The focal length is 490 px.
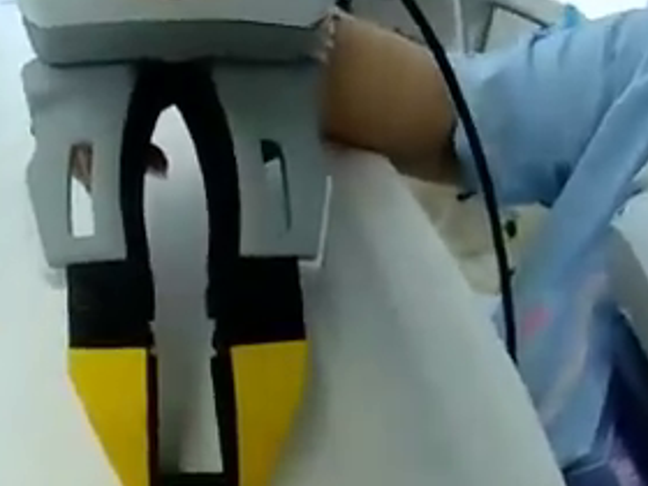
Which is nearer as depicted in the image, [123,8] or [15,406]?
[123,8]

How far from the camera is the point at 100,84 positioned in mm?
126

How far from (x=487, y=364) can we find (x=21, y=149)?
27.2cm

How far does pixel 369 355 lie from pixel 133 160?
112 mm

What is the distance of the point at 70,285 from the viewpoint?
11.7 centimetres

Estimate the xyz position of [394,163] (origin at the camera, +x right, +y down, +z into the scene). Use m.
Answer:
(0.050, -0.055, 0.332)

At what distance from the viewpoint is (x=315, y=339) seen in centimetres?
18.7

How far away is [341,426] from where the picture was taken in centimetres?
15.9

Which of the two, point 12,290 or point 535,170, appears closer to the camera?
point 12,290

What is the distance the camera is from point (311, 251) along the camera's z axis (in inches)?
5.37

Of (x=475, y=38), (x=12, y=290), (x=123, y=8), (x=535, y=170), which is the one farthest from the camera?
(x=475, y=38)

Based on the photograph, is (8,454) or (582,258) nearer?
(8,454)

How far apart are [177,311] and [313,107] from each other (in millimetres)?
93

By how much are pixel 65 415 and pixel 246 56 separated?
12.4 centimetres

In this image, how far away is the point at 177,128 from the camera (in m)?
0.294

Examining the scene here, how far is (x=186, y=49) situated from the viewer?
124 mm

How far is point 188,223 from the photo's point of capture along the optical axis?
223mm

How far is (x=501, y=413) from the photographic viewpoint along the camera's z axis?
0.184 meters

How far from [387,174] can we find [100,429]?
235mm

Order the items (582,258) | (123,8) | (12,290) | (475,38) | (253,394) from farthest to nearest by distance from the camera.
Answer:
(475,38) > (582,258) > (12,290) > (253,394) > (123,8)

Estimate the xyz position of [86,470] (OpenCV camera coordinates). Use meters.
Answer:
(-0.069, 0.067, 0.122)

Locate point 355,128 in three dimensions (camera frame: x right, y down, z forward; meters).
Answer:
(0.022, -0.072, 0.307)

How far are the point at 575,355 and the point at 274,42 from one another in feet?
0.715
